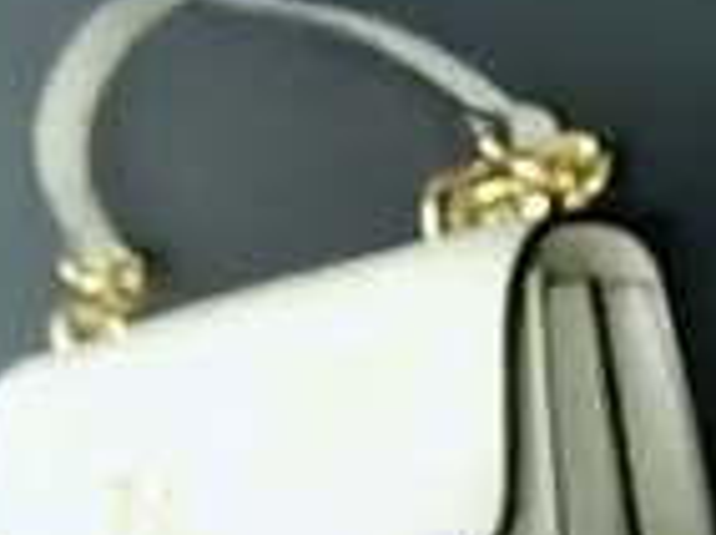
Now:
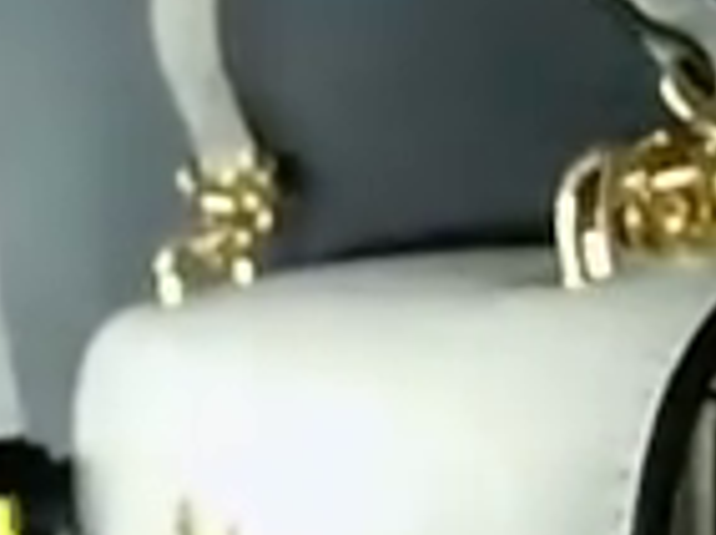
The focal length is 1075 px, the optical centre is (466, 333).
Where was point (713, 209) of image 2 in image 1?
[515, 209]
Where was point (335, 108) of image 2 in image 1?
[198, 213]
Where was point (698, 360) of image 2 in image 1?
[525, 258]
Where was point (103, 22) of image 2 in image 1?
out of view
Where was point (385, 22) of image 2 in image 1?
[249, 145]
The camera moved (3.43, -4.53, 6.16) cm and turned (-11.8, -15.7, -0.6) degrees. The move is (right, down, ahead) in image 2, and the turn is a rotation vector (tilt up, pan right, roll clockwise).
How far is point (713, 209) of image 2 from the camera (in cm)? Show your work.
Match in image 1: (515, 209)
Lens distortion: small
With the camera's turn undone = (515, 209) rotated by (11.8, 15.7, 0.6) degrees = (836, -37)
Shift in y = -37 - 209 = -246 px
Pixels from centre = -37 - 333 = -370 px
Depth = (focal length × move down - pixels from centre × move ahead) / shift = (1075 × (-4.53) - (-370) × 6.16) / (-246) = (-4869.75 - (-2279.2)) / (-246) = -2590.55 / (-246) = 10.5 cm
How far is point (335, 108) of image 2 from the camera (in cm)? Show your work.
Match in image 1: (198, 213)
Lens distortion: too large to triangulate
Estimated depth ≈ 22.7 cm
